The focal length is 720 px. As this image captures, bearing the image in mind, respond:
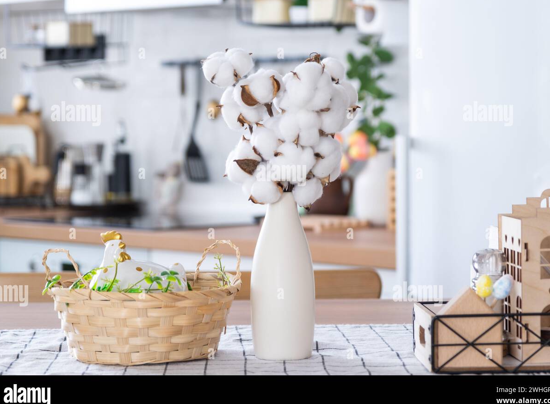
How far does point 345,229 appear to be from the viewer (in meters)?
2.34

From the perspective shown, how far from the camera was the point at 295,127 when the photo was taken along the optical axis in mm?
778

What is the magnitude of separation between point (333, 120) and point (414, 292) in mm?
1102

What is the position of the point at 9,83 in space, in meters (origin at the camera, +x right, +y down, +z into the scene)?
(-1.26, -0.56, 3.41)

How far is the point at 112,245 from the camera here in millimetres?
839

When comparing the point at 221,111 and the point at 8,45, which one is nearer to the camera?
the point at 221,111

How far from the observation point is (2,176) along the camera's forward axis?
3.09 meters

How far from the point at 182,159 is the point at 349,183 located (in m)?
0.82

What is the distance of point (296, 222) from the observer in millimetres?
821

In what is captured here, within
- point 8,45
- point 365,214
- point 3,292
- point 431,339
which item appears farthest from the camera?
point 8,45

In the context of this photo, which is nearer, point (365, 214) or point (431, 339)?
point (431, 339)

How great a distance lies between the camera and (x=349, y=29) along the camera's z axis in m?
2.67

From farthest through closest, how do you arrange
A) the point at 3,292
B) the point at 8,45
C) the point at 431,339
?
1. the point at 8,45
2. the point at 3,292
3. the point at 431,339

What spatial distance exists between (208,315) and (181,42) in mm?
2391

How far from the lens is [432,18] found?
180cm

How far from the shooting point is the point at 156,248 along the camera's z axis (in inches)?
89.5

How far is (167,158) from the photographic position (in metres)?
3.10

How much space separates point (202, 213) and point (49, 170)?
863mm

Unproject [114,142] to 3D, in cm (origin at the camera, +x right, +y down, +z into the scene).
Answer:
(-71, -26, 317)

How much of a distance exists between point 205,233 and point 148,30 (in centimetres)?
123

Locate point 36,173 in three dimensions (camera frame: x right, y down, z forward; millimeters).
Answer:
(-1058, -128, 3194)

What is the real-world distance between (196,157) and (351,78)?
78cm
